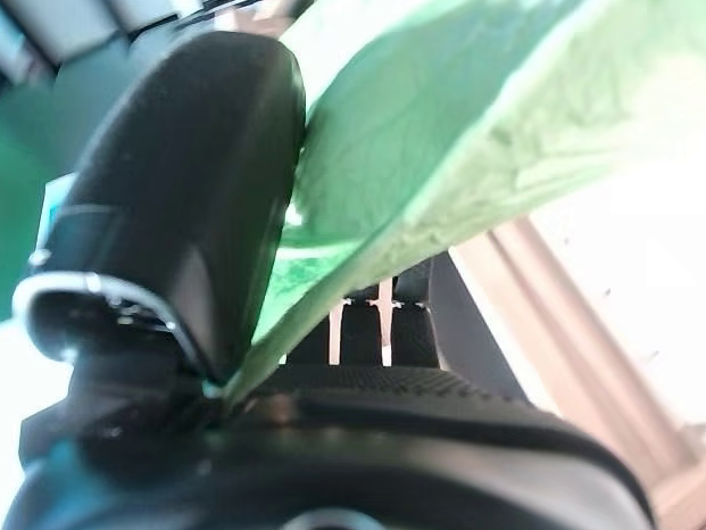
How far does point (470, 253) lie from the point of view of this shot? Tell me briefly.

About 39.6cm.

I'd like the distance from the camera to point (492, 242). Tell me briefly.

Maybe 40.4cm.

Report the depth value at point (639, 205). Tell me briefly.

36.7cm or so.

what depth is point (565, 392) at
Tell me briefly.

Roughly 33.4cm from the viewpoint.

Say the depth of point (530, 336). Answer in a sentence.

The depth is 35.7cm.

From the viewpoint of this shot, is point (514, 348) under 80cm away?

yes

